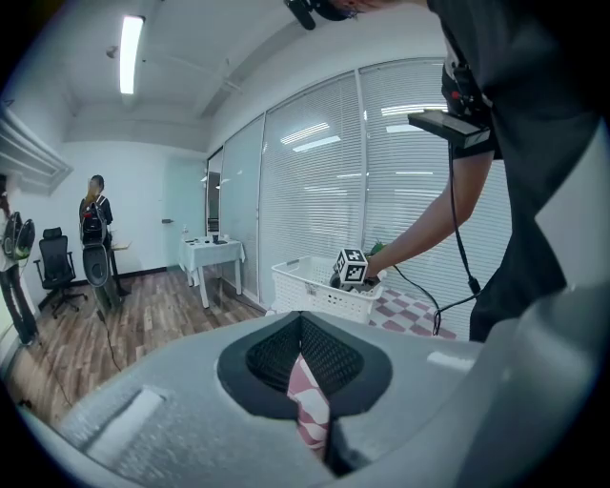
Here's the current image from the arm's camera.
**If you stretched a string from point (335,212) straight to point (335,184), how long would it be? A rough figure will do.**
21 cm.

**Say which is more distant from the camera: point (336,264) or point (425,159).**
Point (425,159).

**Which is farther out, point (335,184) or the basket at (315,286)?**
Point (335,184).

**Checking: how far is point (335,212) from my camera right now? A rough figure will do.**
103 cm.

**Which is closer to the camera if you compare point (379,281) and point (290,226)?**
Point (379,281).

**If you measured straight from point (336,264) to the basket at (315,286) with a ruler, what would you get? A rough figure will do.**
10 cm.

